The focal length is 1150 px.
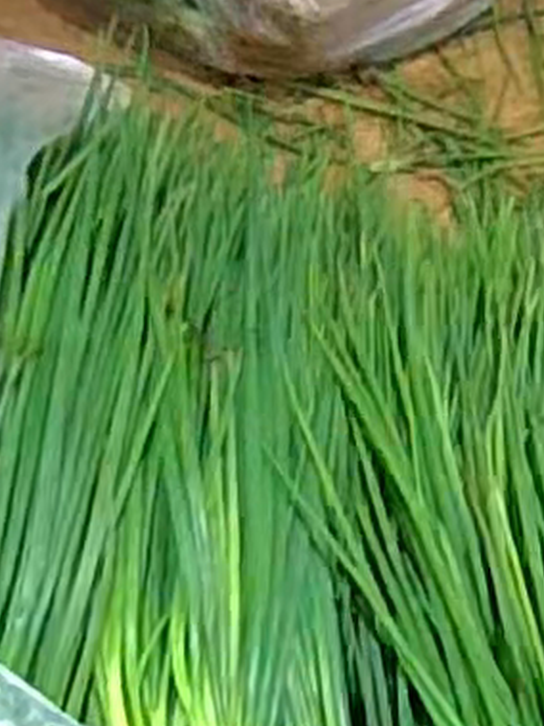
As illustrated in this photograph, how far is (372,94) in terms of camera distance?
3.337ft

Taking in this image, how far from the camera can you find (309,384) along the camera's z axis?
23.83 inches

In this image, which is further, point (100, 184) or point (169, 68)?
point (169, 68)

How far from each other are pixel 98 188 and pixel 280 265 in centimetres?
11.0

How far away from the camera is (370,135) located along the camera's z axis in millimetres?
983

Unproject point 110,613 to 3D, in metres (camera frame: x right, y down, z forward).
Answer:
(-0.068, 0.106, 0.493)

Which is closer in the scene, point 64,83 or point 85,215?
point 85,215

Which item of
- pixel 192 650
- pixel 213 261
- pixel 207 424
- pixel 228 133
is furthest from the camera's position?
pixel 228 133

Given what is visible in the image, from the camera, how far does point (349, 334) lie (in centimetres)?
63.8

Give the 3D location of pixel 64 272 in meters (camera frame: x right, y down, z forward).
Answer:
(-0.101, -0.044, 0.573)

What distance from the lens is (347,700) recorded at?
535 millimetres

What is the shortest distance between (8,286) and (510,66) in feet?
2.001

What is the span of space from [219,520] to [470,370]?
19.2 centimetres

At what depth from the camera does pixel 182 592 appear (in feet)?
1.666

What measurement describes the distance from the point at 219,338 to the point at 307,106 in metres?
0.472

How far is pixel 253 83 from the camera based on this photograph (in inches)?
40.22

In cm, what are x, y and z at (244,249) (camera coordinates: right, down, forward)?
(-1.5, -6.2, 63.1)

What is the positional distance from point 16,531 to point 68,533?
0.023 m

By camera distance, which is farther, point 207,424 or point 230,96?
point 230,96

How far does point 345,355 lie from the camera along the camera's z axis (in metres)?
0.629

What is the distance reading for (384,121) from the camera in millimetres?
997

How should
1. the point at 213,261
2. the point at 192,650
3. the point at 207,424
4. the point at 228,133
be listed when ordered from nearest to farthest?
the point at 192,650
the point at 207,424
the point at 213,261
the point at 228,133

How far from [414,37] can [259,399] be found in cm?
52.4
